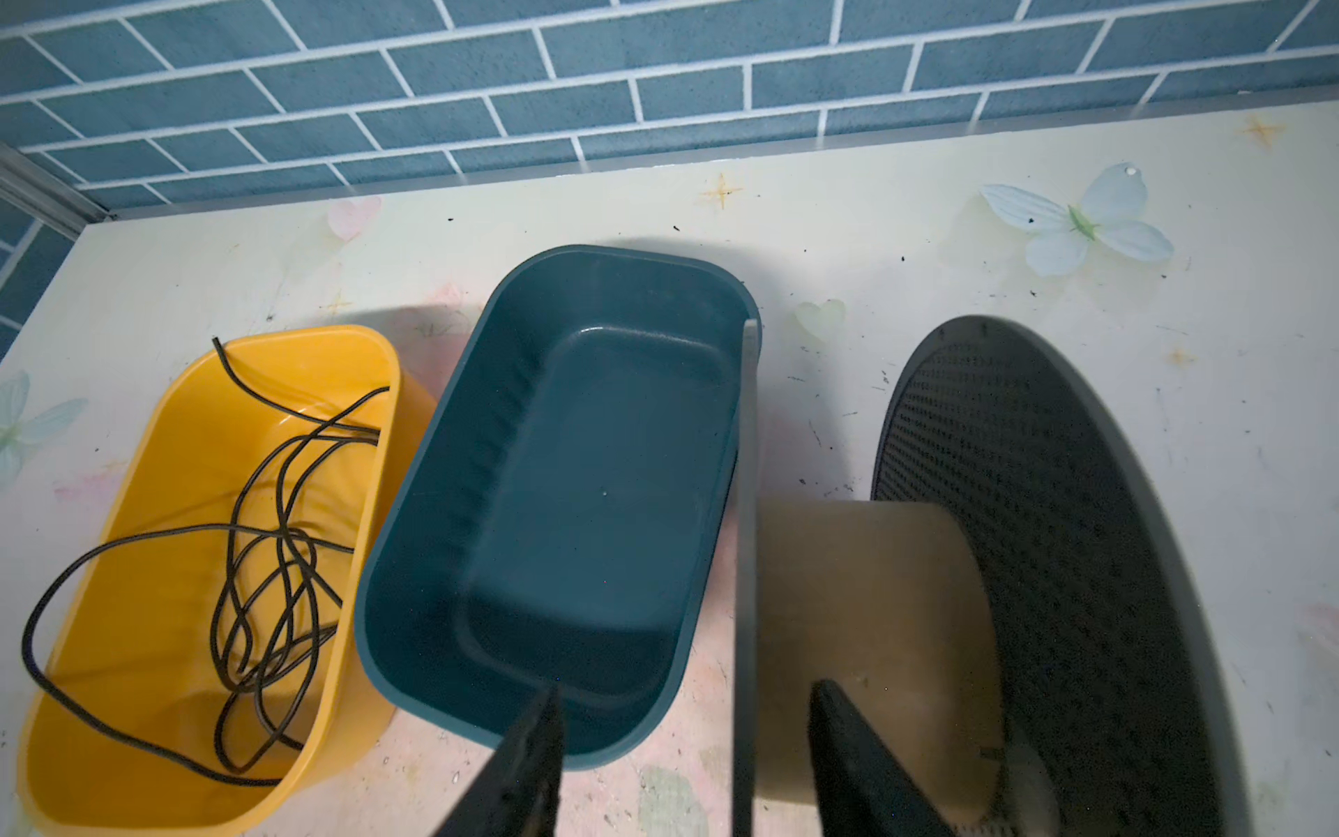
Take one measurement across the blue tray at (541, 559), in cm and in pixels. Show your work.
Real size ≈ 24.6 cm
Edges: (489, 745), (625, 250)
Apparent size = sqrt((625 - 489)^2 + (745 - 250)^2) = 513 px
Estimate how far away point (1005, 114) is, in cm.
38.9
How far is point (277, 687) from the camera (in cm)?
28.2
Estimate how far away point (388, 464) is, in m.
0.255
